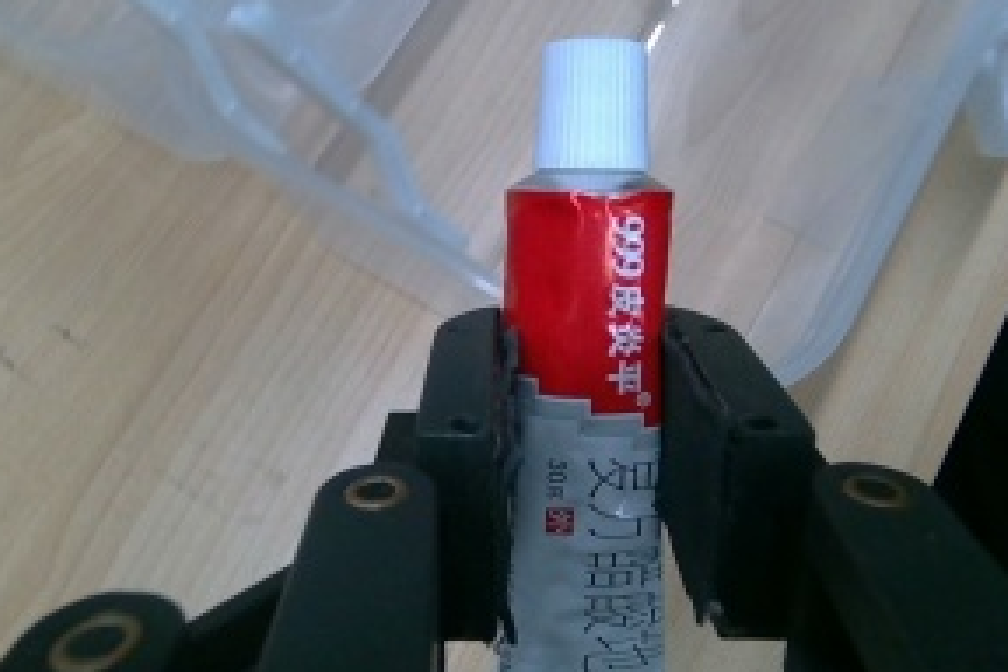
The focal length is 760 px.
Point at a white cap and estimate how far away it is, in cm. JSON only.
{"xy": [593, 106], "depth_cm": 10.0}
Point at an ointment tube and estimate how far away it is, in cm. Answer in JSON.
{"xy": [582, 285], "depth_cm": 9.5}
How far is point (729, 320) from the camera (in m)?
0.273
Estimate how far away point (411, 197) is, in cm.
29.2
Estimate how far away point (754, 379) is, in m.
0.088
